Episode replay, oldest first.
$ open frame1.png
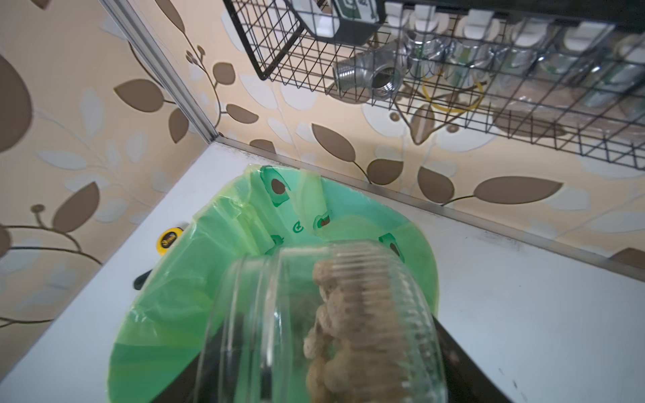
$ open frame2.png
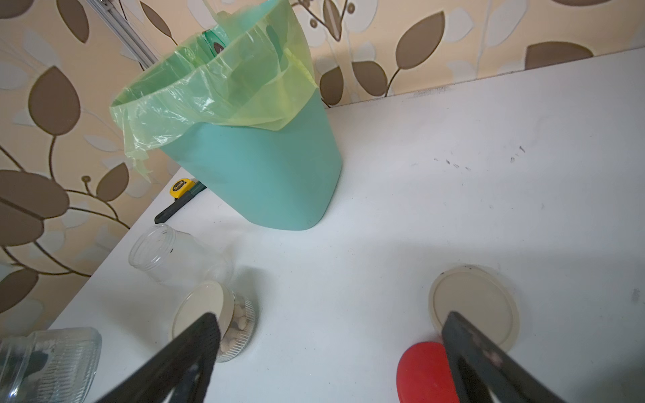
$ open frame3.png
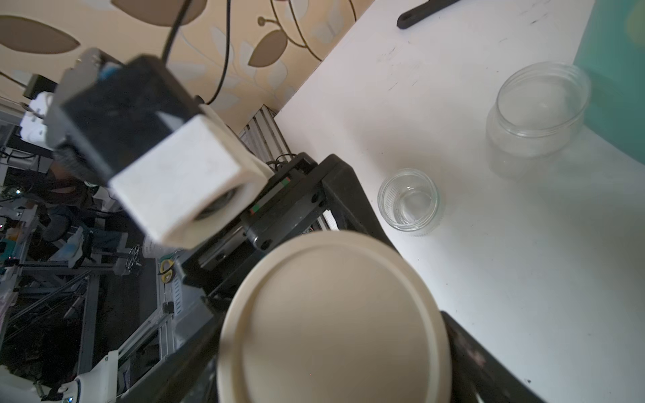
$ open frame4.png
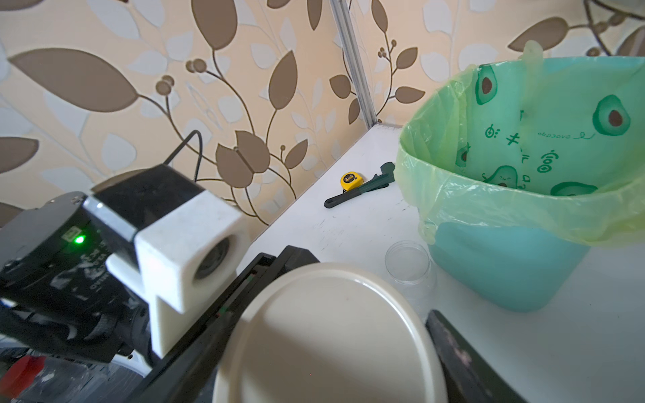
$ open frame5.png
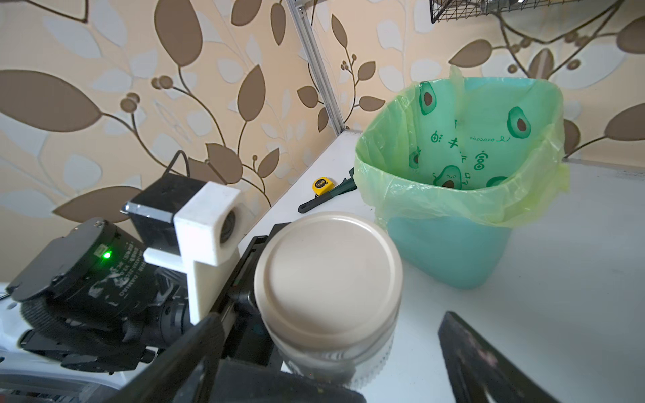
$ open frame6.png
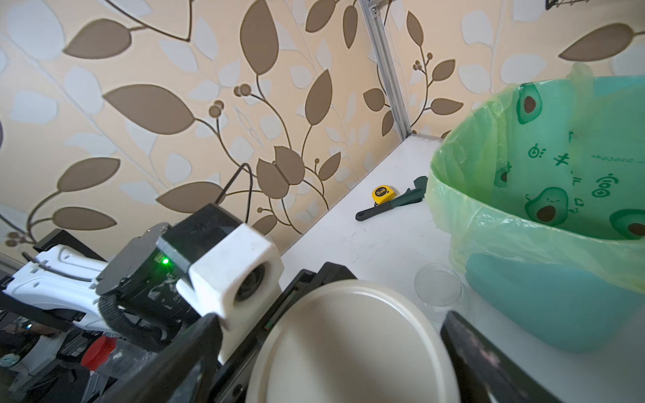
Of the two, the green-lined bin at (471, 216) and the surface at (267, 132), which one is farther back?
The surface at (267, 132).
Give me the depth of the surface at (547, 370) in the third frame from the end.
Approximately 291 mm.
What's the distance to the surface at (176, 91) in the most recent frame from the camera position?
Approximately 524 mm.
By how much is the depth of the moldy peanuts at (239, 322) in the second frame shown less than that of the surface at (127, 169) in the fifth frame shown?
234 mm.
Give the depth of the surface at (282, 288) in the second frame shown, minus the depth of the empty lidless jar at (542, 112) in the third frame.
151 mm.
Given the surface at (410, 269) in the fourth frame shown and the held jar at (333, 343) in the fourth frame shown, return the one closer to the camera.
The held jar at (333, 343) in the fourth frame shown.
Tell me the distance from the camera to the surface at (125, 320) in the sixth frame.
Approximately 159 mm.
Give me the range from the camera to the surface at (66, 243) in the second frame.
Approximately 566 mm.
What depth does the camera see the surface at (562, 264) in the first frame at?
Approximately 392 mm.
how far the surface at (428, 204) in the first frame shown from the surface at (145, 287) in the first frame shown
Approximately 476 mm.
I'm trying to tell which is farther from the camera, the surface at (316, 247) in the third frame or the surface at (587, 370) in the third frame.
The surface at (587, 370) in the third frame.
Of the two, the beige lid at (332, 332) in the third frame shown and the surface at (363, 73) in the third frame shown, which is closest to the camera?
The beige lid at (332, 332) in the third frame shown.
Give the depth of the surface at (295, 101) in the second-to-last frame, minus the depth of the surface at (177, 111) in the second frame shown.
574 mm.
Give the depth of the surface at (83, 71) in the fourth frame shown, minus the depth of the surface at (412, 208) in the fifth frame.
170 mm.
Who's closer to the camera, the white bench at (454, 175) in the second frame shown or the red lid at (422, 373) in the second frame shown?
The red lid.
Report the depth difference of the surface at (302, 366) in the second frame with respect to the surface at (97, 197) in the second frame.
Approximately -341 mm.
